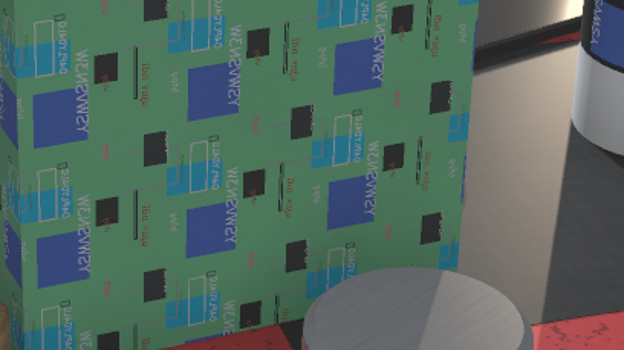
Query: What's the distance from my viewpoint to the spot at pixel (419, 252)? Use cm. No need to be exact. Don't use digits.
Result: Ninety-one centimetres
Query: How far away from the viewer does the spot at pixel (481, 135) sit? Use cm. No need to be exact. Don't use digits.
Result: One hundred five centimetres
Query: Need depth of the spot at pixel (2, 32) from the camera. Use cm. No need to be exact. Don't use digits.
Result: Eighty-one centimetres
Query: Would you say the spot at pixel (395, 214) sits under 39 centimetres away from the camera? Reply YES or NO.
Result: NO
Query: From the camera, how far is the spot at pixel (312, 237)? Use cm. No need to be exact. Don't use digits.
Result: Eighty-nine centimetres
Query: What distance separates the spot at pixel (416, 93) from the camera? Use cm. No need to be exact. Don't use digits.
Result: Eighty-eight centimetres
Query: From where this photo was taken, how far away is the spot at pixel (210, 161)? Use cm. No need to be exact. Don't use digits.
Result: Eighty-five centimetres
Query: what's the real distance the spot at pixel (416, 93) to the spot at pixel (312, 237)
Use cm. No need to be exact. Don't use digits.
Result: Seven centimetres
